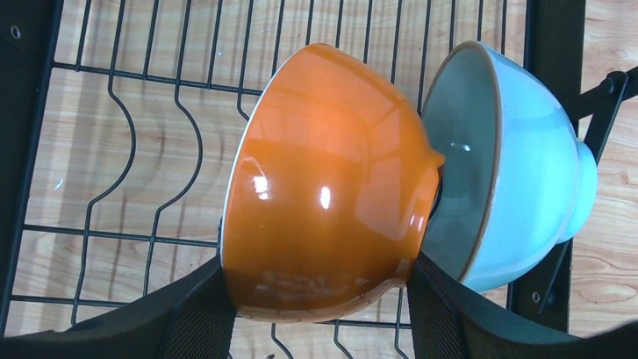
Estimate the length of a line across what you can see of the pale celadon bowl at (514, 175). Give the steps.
Real size ~ 8.7 cm
Edges: (509, 60), (509, 283)
Apparent size = 283 - 60 = 223 px
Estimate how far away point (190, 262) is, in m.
0.23
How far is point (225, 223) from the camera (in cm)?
11.0
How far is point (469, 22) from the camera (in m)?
0.26
